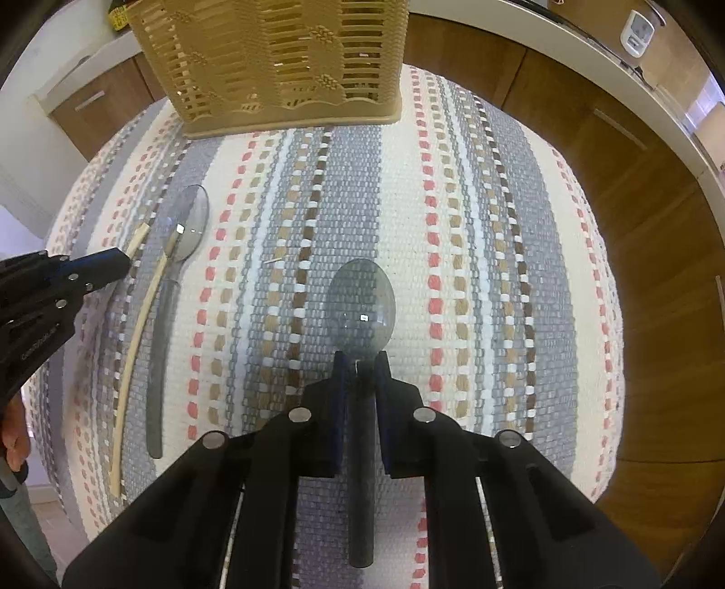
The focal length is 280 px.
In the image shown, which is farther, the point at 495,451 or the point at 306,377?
the point at 306,377

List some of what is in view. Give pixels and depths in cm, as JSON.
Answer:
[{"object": "grey-handled spoon", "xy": [363, 295], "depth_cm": 13.8}]

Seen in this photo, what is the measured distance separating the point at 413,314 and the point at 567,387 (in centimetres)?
10.4

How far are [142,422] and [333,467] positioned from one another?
133mm

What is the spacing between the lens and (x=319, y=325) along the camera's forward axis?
5.28 inches

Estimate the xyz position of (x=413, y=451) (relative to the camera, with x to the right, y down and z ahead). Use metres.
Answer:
(0.015, 0.043, 0.068)

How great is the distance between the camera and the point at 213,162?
170mm

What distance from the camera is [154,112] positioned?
20.4 centimetres

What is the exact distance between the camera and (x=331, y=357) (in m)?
0.129

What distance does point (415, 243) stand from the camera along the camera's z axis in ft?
0.485

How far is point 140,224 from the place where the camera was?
155mm

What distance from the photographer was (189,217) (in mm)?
154

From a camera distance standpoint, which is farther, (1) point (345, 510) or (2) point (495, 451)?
(1) point (345, 510)

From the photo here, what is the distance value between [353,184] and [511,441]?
153 millimetres

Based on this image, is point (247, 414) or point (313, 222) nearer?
point (247, 414)

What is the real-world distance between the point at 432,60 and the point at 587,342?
35.3 centimetres

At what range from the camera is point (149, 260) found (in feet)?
0.478

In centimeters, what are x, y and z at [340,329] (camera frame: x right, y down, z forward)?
(-1.0, 1.7, 13.3)
